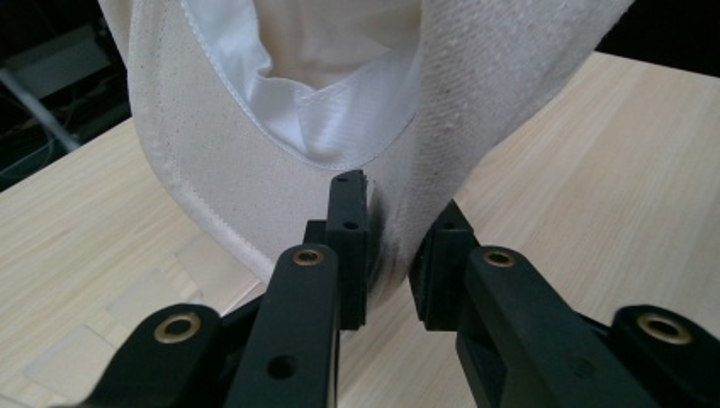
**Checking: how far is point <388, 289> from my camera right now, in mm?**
approximately 96 millimetres

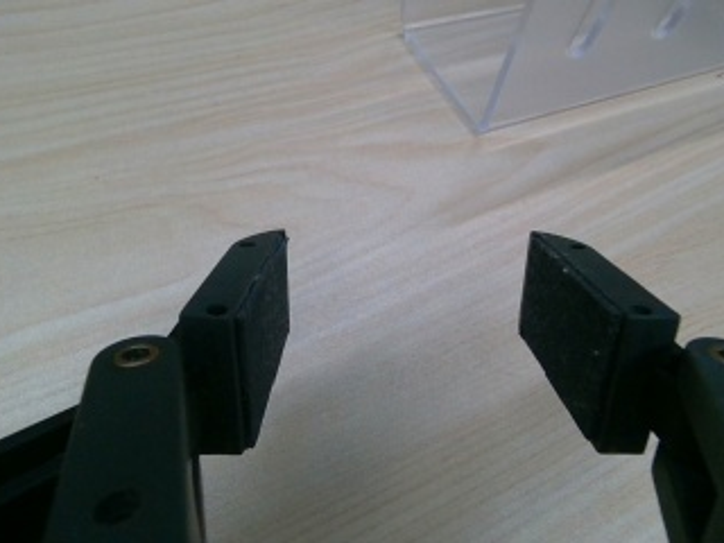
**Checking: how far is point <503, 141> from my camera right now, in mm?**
approximately 182 millimetres

